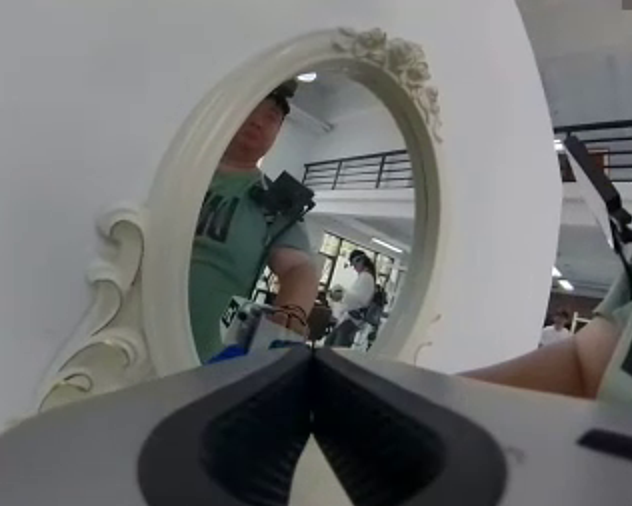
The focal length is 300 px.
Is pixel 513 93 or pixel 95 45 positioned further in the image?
pixel 513 93

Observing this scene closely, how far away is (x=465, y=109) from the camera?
0.662 meters

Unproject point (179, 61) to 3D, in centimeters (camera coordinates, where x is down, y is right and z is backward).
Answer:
(-21.3, -15.6, -27.8)

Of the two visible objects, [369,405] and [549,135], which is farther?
[549,135]

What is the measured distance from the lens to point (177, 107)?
28.9 centimetres

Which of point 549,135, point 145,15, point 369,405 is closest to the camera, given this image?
point 369,405

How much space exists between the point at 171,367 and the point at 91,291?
116 mm

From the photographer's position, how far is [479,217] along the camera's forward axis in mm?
744

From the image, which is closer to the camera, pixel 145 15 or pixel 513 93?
pixel 145 15

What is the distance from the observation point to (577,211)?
2892mm

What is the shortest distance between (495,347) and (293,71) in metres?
1.057

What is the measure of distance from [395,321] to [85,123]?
1.956 ft

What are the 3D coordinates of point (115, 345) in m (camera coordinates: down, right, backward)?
(0.099, -0.200, -0.272)

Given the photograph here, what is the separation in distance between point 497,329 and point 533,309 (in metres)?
0.543

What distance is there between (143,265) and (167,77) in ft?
0.676

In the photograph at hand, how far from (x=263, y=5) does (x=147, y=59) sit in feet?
0.595

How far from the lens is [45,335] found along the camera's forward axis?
24.7cm

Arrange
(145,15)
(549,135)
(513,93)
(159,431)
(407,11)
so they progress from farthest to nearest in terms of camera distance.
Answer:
(549,135)
(513,93)
(407,11)
(145,15)
(159,431)

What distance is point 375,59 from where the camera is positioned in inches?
16.26

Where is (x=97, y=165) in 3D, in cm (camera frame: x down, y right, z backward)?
(-8.2, -22.2, -25.5)

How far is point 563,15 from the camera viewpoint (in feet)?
9.490

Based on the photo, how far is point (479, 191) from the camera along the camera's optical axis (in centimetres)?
73.3

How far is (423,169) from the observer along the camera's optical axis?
57.8 centimetres
